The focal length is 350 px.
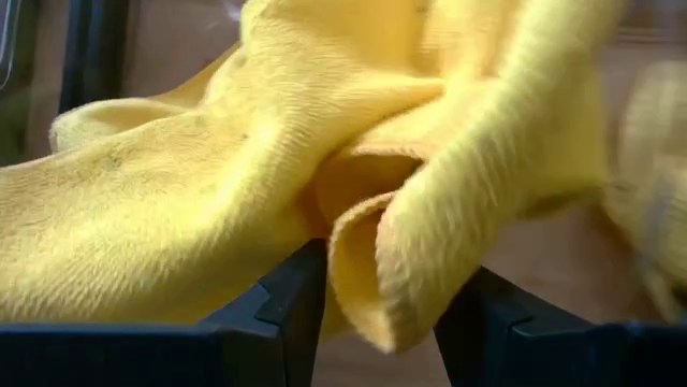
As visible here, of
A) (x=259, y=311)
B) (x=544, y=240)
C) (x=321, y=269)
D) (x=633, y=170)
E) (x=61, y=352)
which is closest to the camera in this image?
(x=61, y=352)

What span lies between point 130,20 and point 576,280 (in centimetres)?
31.9

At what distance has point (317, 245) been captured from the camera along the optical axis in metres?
0.10

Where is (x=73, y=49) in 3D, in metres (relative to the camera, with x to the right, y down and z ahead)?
(-0.158, -0.085, 0.199)

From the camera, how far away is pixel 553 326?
5.8 centimetres

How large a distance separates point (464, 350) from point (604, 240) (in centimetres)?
19.1

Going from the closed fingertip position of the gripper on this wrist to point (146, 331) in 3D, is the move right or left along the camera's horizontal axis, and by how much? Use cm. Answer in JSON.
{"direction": "left", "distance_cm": 3.0}

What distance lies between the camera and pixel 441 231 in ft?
0.24

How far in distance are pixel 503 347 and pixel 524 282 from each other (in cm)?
17.7

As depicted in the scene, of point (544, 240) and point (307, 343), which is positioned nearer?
point (307, 343)

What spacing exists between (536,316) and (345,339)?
0.564 ft

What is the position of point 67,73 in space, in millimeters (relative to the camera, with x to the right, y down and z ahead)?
(-160, -71, 198)

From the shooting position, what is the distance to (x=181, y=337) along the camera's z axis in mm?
35

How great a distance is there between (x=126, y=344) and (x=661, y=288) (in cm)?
25.6

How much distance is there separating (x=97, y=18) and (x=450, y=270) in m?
0.24

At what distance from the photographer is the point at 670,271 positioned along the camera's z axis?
0.19m

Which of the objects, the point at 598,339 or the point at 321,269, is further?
the point at 321,269

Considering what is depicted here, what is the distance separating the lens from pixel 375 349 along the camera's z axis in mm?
216

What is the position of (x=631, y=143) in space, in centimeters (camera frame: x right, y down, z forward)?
(16.0, -3.0, 19.2)

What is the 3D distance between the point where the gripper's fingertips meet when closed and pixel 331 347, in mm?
132

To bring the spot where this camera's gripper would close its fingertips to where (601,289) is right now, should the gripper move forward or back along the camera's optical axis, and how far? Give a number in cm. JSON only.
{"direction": "forward", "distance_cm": 10.5}

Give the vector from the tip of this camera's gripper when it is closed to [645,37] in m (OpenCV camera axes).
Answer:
(0.173, -0.116, 0.101)

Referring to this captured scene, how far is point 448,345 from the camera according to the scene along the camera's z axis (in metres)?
0.09

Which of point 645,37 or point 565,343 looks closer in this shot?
point 565,343

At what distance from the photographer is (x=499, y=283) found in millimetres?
75

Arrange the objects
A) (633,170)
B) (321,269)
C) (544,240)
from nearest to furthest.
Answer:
(321,269) → (633,170) → (544,240)

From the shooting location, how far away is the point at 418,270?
0.07m
